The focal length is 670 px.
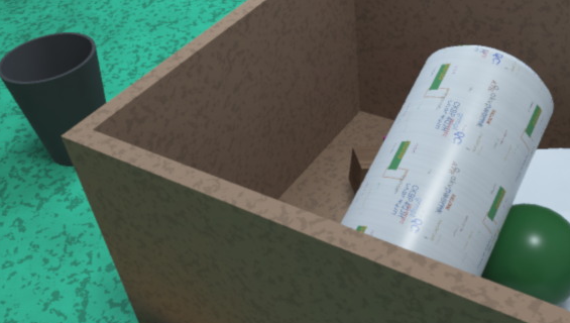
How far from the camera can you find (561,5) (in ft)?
1.512

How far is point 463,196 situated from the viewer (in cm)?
31.8

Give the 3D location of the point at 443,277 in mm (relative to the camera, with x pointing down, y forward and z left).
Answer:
(44, 255, -60)

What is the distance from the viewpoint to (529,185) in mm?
459

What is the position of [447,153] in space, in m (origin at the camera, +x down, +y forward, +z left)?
(-0.004, 0.324, -0.079)

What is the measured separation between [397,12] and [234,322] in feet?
0.966

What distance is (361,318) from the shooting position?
295 millimetres

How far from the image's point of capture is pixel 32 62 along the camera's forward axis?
0.613 m

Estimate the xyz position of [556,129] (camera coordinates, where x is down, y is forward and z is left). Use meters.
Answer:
(-0.025, 0.520, -0.211)

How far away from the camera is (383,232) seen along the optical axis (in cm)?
31.3

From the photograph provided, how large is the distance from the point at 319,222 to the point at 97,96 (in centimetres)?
36.6

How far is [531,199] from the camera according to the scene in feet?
1.486

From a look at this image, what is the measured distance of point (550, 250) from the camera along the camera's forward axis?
0.344 meters

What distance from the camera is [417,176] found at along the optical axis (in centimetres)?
32.2

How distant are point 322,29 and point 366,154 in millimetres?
106
